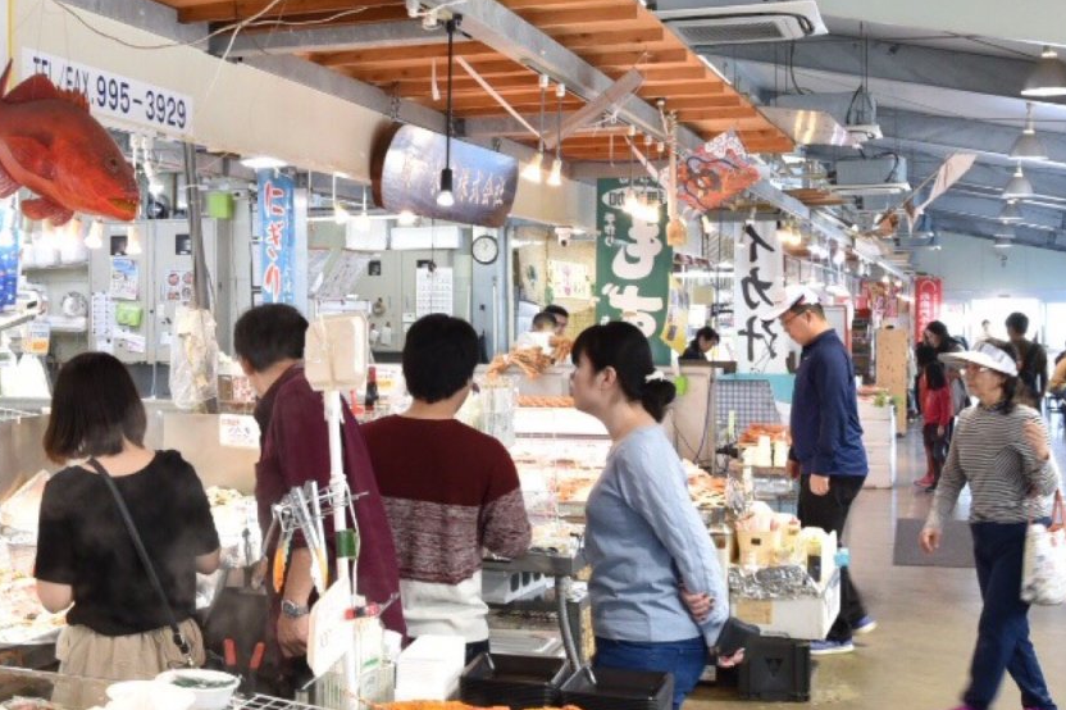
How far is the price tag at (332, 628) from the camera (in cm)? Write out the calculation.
Edges: (335, 580), (321, 677)
Real size ≈ 22.8 cm
Size in pixels = √((335 - 321)² + (677 - 580)²) = 98 px
Focal length ≈ 1470 px
Depth = focal length × real size / size in pixels = 1470 × 22.8 / 98 = 342.0 cm
